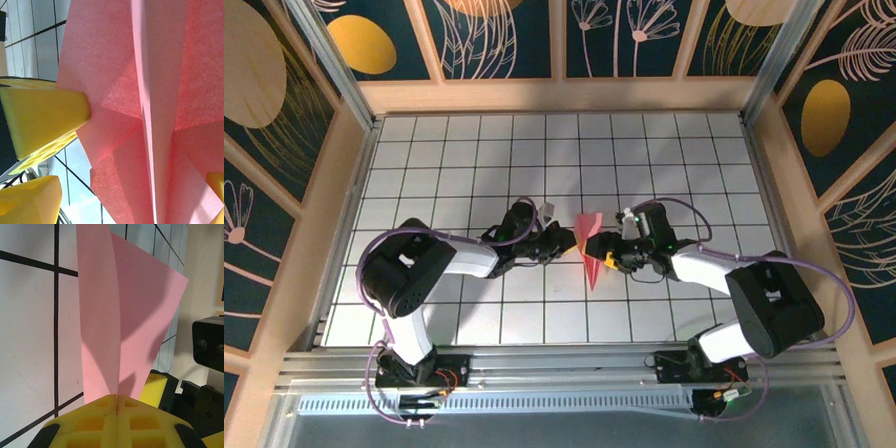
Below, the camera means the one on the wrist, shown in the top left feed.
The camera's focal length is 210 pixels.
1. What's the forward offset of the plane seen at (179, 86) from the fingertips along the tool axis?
1.3 centimetres
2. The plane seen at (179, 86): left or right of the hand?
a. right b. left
a.
